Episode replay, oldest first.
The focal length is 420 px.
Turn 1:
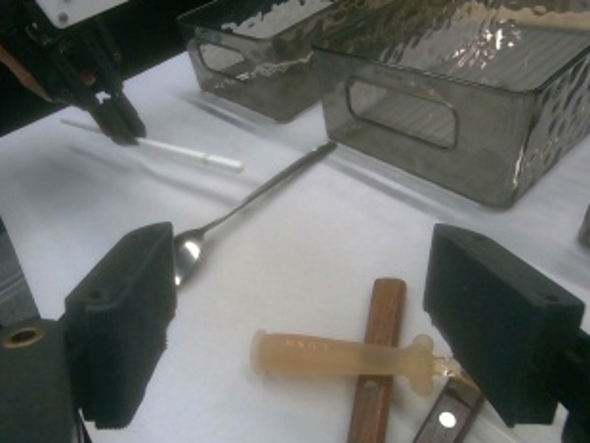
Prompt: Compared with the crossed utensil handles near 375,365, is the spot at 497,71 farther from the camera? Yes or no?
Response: Yes.

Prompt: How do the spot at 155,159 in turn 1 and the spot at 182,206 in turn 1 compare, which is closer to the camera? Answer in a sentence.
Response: Between the spot at 155,159 in turn 1 and the spot at 182,206 in turn 1, the one that comes first in depth is the spot at 182,206 in turn 1.

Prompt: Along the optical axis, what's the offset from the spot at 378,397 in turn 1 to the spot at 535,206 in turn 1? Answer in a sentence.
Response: The difference in camera distance, the spot at 535,206 in turn 1 minus the spot at 378,397 in turn 1, is 8.0 cm.

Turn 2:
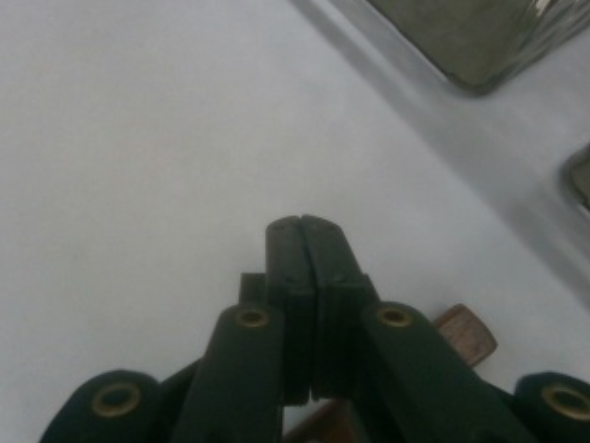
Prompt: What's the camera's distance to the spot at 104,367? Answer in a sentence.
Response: From the lens, the spot at 104,367 is about 13.2 cm away.

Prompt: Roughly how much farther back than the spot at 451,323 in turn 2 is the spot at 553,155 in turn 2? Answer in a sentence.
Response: The extra depth of the spot at 553,155 in turn 2 over the spot at 451,323 in turn 2 is 2.7 cm.

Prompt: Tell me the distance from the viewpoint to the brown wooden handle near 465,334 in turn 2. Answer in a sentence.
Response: The distance between the camera and the brown wooden handle near 465,334 in turn 2 comes out to 12.4 cm.

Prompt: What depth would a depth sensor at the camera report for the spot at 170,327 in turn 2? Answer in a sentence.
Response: The spot at 170,327 in turn 2 appears at a camera distance of 13.6 cm.

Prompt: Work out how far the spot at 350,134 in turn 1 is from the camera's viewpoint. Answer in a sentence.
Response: The camera sees the spot at 350,134 in turn 1 at a depth of 31.3 cm.

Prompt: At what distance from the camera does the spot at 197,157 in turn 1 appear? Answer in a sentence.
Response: The spot at 197,157 in turn 1 appears at a camera distance of 33.4 cm.

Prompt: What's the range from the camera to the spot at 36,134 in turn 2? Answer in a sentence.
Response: The image puts the spot at 36,134 in turn 2 at a depth of 16.1 cm.

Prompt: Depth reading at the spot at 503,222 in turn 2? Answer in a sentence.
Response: The depth at the spot at 503,222 in turn 2 is 14.5 cm.

